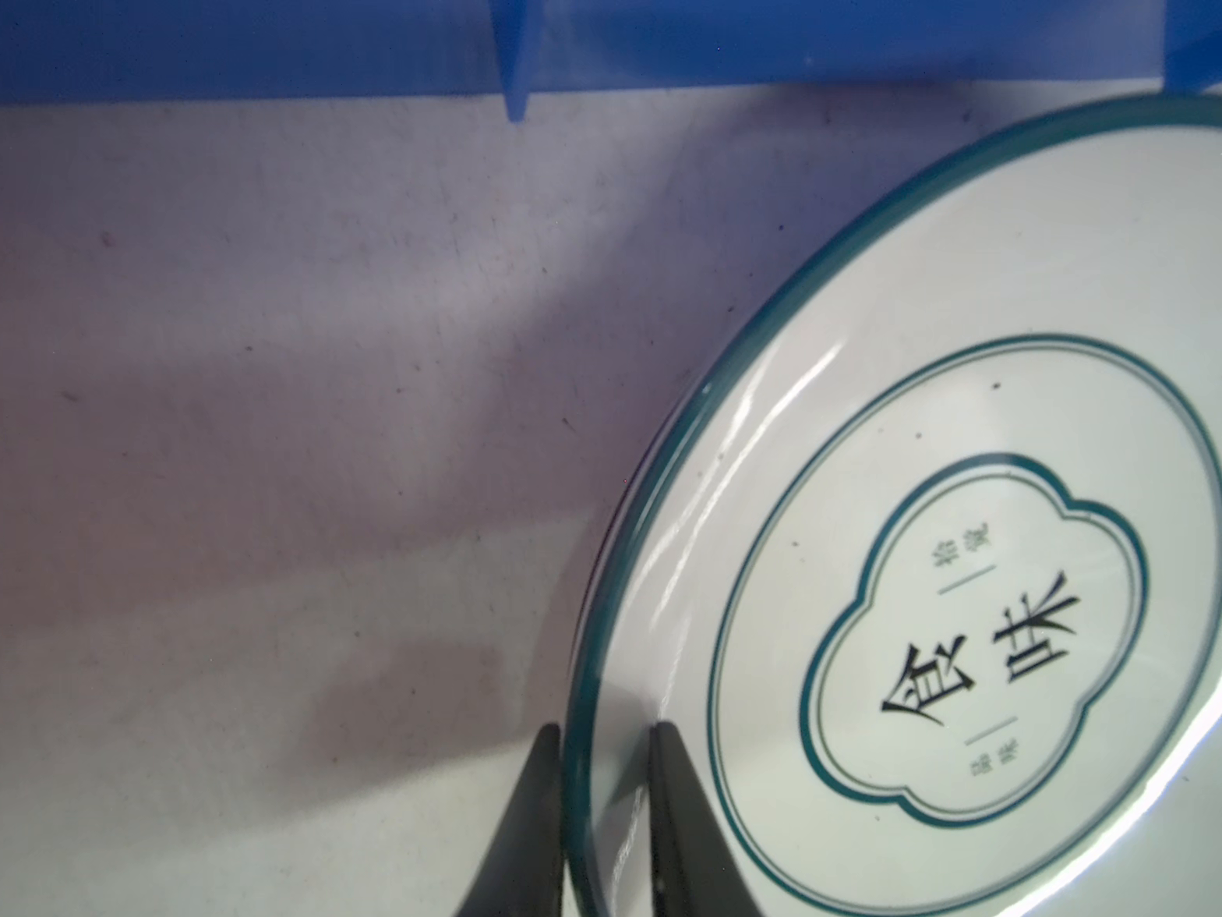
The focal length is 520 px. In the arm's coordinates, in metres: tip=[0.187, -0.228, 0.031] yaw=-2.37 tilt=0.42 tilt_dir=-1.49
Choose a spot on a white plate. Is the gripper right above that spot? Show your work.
White plate: at (973, 586)
Spot straight below the gripper: (600, 762)
Gap right in the picture ≈ 0.084 m
Gap up in the picture ≈ 0.022 m
Picture right, in the arm's axes = (cos(yaw), sin(yaw)) = (cos(-2.37), sin(-2.37)) = (-0.717, -0.697)
Picture up, in the arm's axes = (-sin(yaw), cos(yaw)) = (0.697, -0.717)
Move = gap right × picture right + gap up × picture up = 0.084 × (-0.717, -0.697) + 0.022 × (0.697, -0.717) = (-0.045, -0.074) m
Target = tip + move = (0.187, -0.228) + (-0.045, -0.074) = (0.142, -0.302) m
Distance to move = √((-0.045)² + (-0.074)²) = 0.087 m
Lined up (within 0.02 m)? 0.087 ≥ 0.02, so no
